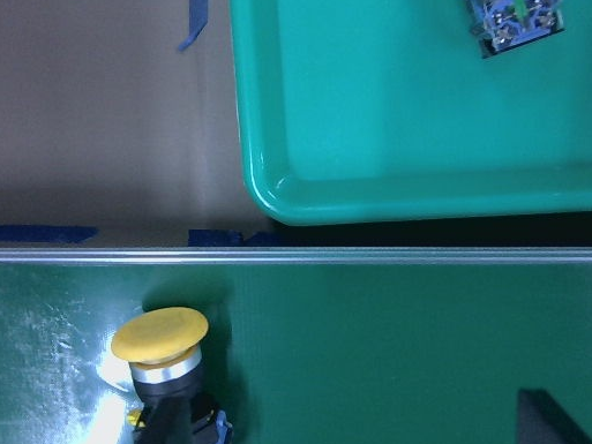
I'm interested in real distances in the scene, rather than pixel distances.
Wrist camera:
Operator: How far is the point at (x=334, y=172) to the point at (x=277, y=404)?
Robot: About 12.3 cm
Operator: How far is the point at (x=61, y=269) to the point at (x=240, y=277)?
Robot: About 7.8 cm
Operator: How far is the point at (x=477, y=359) to the point at (x=112, y=104)?
Robot: About 22.6 cm
Operator: Given the point at (x=334, y=172) and the point at (x=477, y=359), return the one farther from the camera.
Robot: The point at (x=334, y=172)
Operator: Between the point at (x=240, y=277) and the point at (x=112, y=104), which is nearer the lens?
Robot: The point at (x=240, y=277)
Operator: Find the depth of the point at (x=61, y=269).
Robot: About 23.8 cm
Operator: Range to the point at (x=263, y=379)?
Robot: About 24.3 cm
Operator: What's the camera's distance to the point at (x=277, y=404)?
Robot: About 24.4 cm
